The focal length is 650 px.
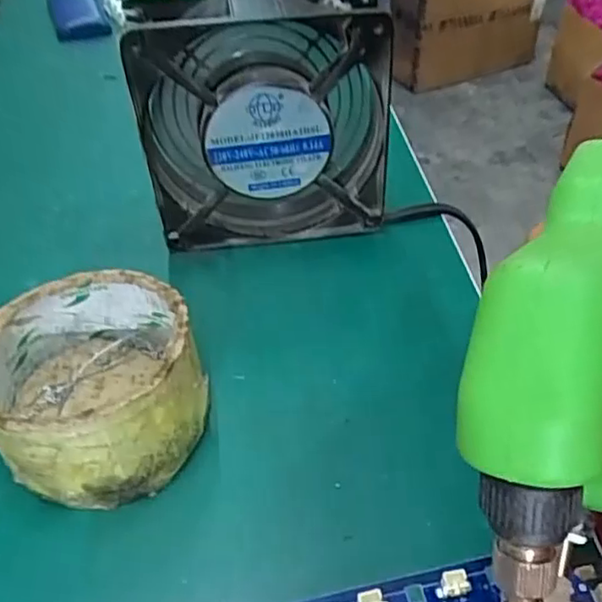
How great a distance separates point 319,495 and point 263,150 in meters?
0.17

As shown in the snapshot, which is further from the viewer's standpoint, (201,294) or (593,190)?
(201,294)

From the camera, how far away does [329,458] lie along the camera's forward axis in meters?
0.27

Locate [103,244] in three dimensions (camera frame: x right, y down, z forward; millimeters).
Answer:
(-106, -30, 362)

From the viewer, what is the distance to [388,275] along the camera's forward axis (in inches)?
13.80

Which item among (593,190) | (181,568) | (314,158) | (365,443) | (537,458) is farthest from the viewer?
(314,158)

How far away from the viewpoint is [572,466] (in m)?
0.11

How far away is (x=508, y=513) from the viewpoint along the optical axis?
4.70 inches

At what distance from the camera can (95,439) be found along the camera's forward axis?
23.0 centimetres

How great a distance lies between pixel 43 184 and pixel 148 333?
160 mm

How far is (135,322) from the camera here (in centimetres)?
29.8

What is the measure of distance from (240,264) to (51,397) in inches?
4.75

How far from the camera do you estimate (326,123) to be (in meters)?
0.32

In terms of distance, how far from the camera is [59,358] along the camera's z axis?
0.964 feet

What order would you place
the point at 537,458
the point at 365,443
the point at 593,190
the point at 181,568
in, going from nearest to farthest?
1. the point at 537,458
2. the point at 593,190
3. the point at 181,568
4. the point at 365,443

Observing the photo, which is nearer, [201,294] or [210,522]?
[210,522]

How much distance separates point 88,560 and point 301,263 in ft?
0.60

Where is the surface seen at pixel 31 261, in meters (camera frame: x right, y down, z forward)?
(-0.140, -0.020, 0.352)

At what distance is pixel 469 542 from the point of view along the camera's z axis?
236 mm

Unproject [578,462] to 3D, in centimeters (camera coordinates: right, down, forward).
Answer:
(4.9, 2.9, 11.3)

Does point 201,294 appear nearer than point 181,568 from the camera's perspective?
No

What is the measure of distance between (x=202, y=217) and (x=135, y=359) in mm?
91

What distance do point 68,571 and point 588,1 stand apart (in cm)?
215.3
